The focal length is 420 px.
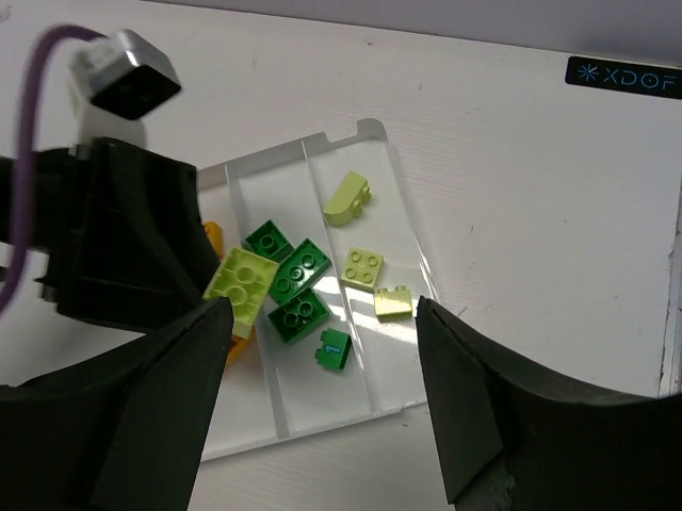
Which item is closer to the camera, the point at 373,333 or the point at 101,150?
the point at 101,150

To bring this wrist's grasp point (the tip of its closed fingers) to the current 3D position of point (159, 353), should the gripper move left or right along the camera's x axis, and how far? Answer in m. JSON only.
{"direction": "left", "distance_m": 0.034}

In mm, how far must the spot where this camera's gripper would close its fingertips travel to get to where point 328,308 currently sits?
243

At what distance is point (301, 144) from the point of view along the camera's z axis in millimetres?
411

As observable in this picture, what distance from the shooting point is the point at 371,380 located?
368mm

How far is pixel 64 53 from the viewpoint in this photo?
1.727 feet

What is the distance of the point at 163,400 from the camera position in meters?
0.092

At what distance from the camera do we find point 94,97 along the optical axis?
0.230 meters

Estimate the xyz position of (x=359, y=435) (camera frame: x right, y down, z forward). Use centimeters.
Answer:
(1.6, 15.1, 35.9)

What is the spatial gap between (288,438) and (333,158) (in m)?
0.271

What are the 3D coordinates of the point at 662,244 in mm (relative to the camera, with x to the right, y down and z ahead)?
(283, -15, 364)

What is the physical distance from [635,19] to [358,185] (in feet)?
0.979

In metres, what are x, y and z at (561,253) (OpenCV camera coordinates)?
(0.198, -0.007, 0.374)

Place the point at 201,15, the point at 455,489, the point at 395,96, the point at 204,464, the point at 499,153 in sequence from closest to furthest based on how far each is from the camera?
the point at 455,489
the point at 204,464
the point at 499,153
the point at 395,96
the point at 201,15

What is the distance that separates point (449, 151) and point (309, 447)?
0.308 m

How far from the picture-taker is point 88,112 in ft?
0.766

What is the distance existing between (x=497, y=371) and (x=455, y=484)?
0.038 m

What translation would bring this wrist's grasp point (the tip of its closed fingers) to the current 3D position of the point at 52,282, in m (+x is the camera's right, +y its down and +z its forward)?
(-0.152, -0.005, 0.076)

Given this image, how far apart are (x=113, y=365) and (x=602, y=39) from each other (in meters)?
0.507

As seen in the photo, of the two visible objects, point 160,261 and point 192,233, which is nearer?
point 160,261

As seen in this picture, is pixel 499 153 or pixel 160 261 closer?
pixel 160 261

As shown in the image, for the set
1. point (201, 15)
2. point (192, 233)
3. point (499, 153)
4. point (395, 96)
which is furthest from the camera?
point (201, 15)

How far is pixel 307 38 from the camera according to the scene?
0.475 metres

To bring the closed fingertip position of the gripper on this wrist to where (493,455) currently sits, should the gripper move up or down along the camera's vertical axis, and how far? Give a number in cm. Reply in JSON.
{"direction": "down", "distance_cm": 2.0}

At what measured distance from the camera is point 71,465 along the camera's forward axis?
2.45 inches

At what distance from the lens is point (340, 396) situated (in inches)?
14.52

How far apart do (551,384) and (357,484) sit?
1.054ft
